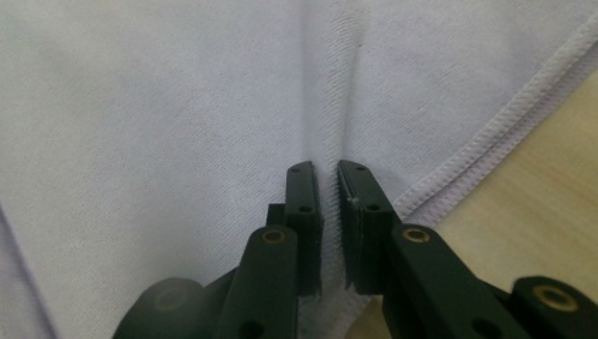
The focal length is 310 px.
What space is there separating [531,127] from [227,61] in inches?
5.35

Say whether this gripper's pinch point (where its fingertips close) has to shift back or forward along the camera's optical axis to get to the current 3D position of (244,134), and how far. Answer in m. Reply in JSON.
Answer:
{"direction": "forward", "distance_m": 0.021}

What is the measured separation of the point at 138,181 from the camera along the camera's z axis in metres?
0.135

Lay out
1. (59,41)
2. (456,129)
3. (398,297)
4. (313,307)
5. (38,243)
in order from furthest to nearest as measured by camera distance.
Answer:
1. (59,41)
2. (38,243)
3. (456,129)
4. (313,307)
5. (398,297)

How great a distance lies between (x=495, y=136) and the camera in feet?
0.336

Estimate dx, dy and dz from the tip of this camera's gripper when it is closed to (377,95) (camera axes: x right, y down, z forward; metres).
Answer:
(0.023, -0.036, 0.010)

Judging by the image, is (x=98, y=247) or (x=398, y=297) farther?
(x=98, y=247)

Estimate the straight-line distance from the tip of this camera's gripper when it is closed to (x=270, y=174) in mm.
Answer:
22

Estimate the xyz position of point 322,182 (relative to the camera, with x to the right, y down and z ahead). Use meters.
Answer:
(0.008, 0.004, 0.100)

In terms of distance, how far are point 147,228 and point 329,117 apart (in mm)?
83

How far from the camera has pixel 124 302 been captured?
0.346 ft

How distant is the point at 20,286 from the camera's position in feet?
0.409

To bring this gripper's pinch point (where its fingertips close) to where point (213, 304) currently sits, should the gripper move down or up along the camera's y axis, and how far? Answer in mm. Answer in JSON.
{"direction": "down", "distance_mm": 18}

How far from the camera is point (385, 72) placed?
0.416 ft

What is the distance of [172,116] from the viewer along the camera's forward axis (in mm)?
150

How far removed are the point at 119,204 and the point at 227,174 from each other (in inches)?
1.99

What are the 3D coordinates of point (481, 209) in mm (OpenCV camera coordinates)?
(59, 13, 98)

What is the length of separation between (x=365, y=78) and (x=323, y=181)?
0.054 m

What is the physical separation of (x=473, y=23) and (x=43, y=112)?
0.737 feet

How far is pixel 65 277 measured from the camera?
0.118m

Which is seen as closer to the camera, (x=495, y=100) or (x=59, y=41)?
(x=495, y=100)

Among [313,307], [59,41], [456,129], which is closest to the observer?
[313,307]

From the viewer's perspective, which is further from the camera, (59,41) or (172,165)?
(59,41)

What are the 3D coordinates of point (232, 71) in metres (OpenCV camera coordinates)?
(-0.034, -0.050, 0.156)

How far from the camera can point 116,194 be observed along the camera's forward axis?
0.440 feet

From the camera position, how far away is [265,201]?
0.370ft

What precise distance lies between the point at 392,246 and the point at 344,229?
2.0 cm
